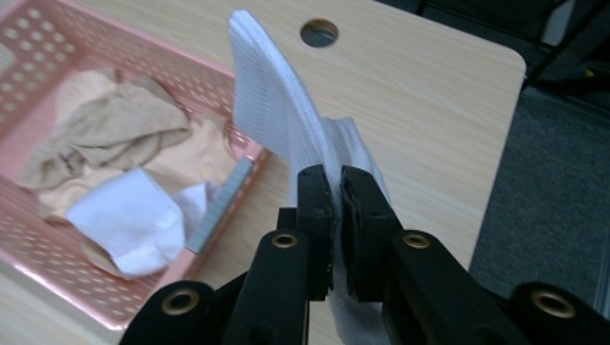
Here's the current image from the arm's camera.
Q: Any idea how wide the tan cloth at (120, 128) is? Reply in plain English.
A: The breadth of the tan cloth at (120, 128) is about 7.5 cm.
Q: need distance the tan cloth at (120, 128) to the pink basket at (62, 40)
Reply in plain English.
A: The real-world distance between the tan cloth at (120, 128) and the pink basket at (62, 40) is approximately 14.0 cm.
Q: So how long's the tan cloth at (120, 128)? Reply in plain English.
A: The longest visible dimension of the tan cloth at (120, 128) is 16.6 cm.
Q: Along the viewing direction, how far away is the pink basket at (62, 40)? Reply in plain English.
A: The camera is separated from the pink basket at (62, 40) by 35.0 cm.
